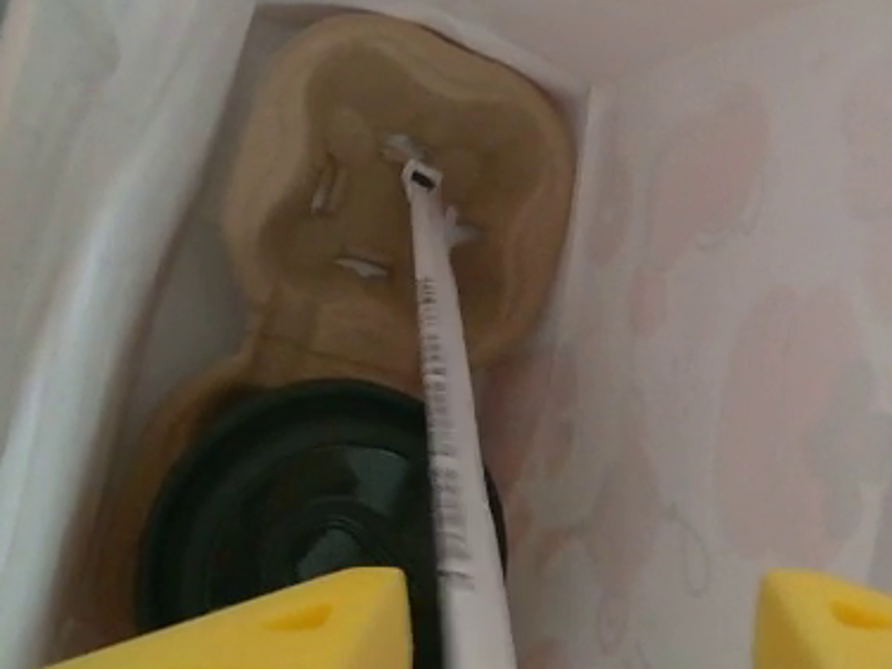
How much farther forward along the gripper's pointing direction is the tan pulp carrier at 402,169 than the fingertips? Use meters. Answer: 0.248 meters
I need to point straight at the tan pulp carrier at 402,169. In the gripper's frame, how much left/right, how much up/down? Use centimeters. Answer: 6.4 centimeters to the left, 4.3 centimeters down
